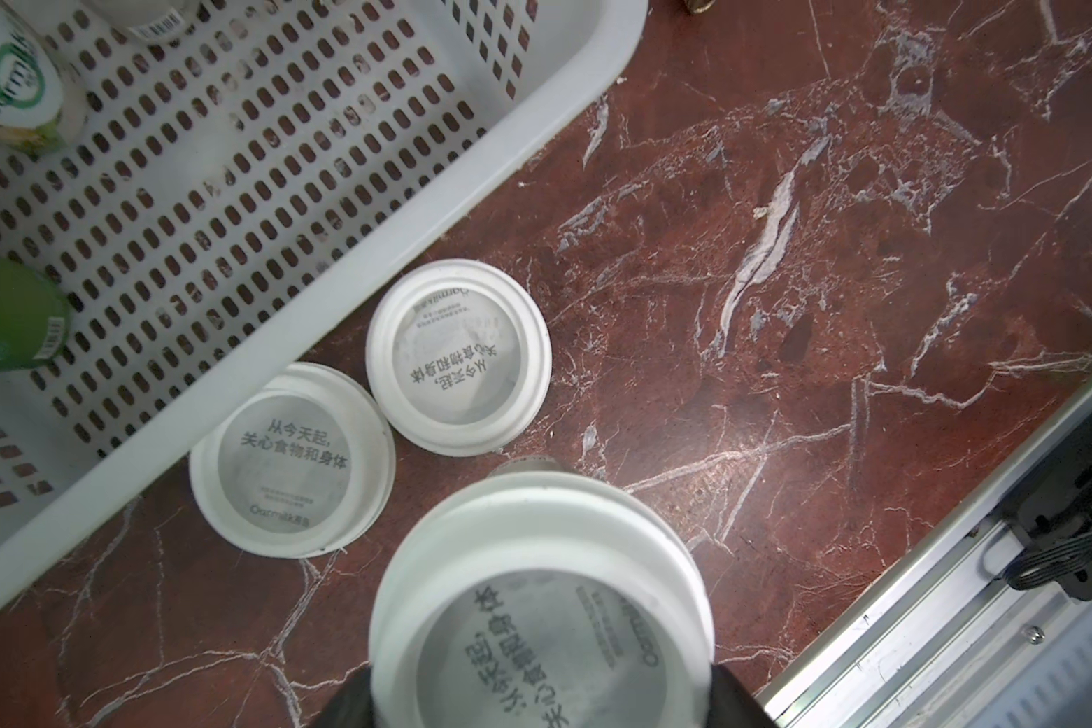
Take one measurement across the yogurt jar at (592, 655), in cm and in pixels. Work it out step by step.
Real size ≈ 6.3 cm
Edges: (369, 655), (713, 655)
Size in the image = 713 - 369 = 344 px
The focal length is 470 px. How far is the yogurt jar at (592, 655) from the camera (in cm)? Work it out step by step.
Distance = focal length * real size / size in the image = 470 * 6.3 / 344 = 8.6 cm
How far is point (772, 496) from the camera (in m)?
0.268
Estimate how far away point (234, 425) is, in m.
0.176
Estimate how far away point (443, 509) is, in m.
0.094
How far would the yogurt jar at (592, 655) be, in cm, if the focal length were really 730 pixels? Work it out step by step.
Distance = focal length * real size / size in the image = 730 * 6.3 / 344 = 13.4 cm
